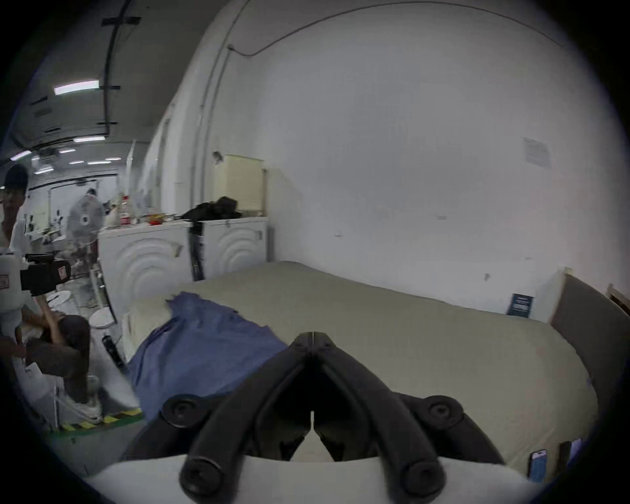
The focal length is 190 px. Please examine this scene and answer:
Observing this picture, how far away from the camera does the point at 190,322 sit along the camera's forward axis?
560mm

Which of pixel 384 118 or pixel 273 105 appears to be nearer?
pixel 384 118

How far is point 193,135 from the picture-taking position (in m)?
1.408

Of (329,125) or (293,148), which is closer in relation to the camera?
(329,125)

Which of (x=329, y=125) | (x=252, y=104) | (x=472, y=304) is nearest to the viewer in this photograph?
(x=472, y=304)

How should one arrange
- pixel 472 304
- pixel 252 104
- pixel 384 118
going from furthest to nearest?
pixel 252 104 > pixel 384 118 > pixel 472 304

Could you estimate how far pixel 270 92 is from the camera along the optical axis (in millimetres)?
1368

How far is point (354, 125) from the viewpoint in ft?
3.416

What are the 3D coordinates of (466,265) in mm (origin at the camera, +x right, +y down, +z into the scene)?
(851, 74, 820)

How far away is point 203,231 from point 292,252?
729mm

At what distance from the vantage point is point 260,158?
1574 millimetres

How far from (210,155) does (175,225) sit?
1.276 metres

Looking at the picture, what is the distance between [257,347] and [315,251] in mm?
946

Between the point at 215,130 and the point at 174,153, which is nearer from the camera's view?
the point at 174,153

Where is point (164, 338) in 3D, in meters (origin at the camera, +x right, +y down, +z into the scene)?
(-0.472, 0.268, 0.416)

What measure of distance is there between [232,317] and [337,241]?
84.6cm

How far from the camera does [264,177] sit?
60.45 inches

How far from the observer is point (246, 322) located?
63.0 cm

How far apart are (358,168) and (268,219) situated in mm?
908

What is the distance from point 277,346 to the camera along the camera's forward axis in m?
0.523

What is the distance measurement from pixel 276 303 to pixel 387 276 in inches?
27.44

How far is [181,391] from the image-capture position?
287 mm

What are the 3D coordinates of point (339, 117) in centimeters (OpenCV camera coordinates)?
(16.8, -95.1, 108.4)
